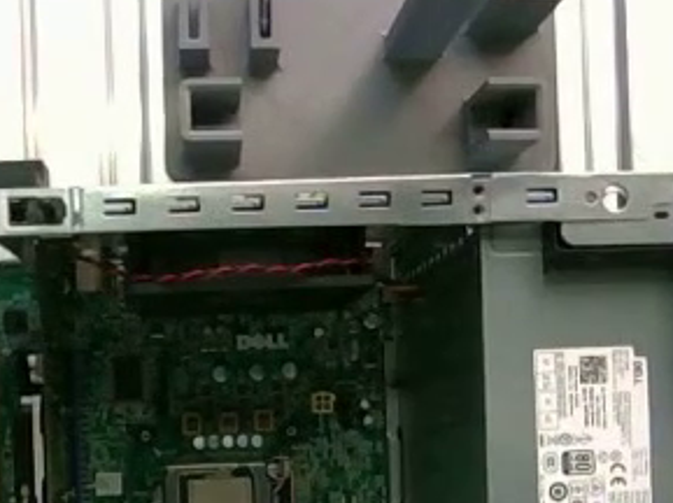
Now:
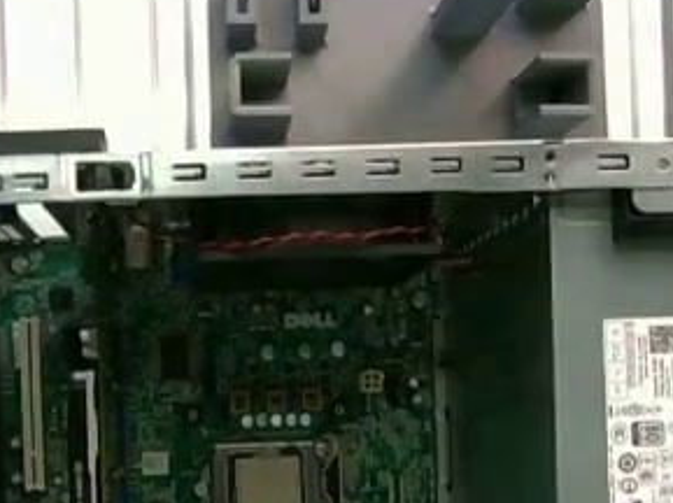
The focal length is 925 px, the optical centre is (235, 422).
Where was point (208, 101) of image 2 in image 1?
[162, 123]
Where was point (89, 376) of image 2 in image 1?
[35, 400]
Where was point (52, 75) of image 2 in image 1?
[8, 94]
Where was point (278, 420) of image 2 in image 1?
[229, 441]
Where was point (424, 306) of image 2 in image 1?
[377, 327]
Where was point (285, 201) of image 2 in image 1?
[215, 234]
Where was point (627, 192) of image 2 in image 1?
[556, 224]
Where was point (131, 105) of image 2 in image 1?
[88, 124]
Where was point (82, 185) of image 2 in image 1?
[15, 219]
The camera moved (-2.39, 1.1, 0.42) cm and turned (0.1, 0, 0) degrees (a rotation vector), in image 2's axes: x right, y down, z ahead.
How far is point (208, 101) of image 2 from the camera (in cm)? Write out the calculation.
Same point in image 1: (162, 123)
Lens distortion: small
Without the rotation = (162, 123) rotated by (-0.1, 0, 0) degrees = (162, 125)
Parallax in x = 162 - 208 = -46 px
Pixels from centre = 162 - 235 = -73 px
Depth = (focal length × move right - pixels from centre × move ahead) / parallax = (925 × (-2.39) - (-73) × 0.42) / (-46) = (-2210.75 - (-30.66)) / (-46) = -2180.09 / (-46) = 47.4 cm
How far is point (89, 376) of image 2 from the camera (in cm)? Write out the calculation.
Same point in image 1: (35, 400)
Lens distortion: small
Without the rotation = (35, 400) rotated by (-0.1, 0, 0) degrees = (35, 402)
Parallax in x = 35 - 89 = -54 px
Pixels from centre = 35 - 235 = -200 px
Depth = (focal length × move right - pixels from centre × move ahead) / parallax = (925 × (-2.39) - (-200) × 0.42) / (-54) = (-2210.75 - (-84)) / (-54) = -2126.75 / (-54) = 39.4 cm
